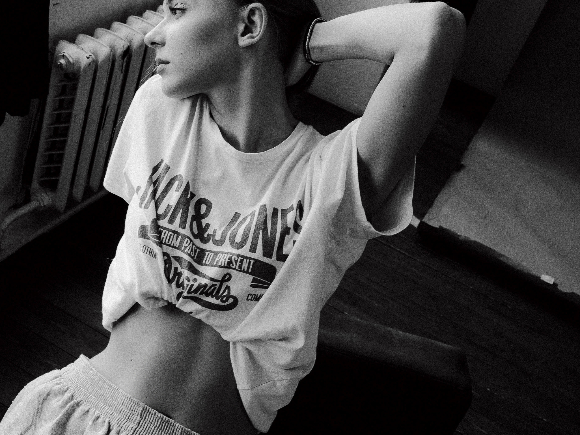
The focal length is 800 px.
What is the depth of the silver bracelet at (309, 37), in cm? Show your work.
Edge pixels: (316, 17), (312, 66)
True size ≈ 6.4 cm
Size in the image = √((316 - 312)² + (66 - 17)²) = 49 px
Distance from the camera = focal length × true size / size in the image = 800 × 6.4 / 49 = 104.5 cm
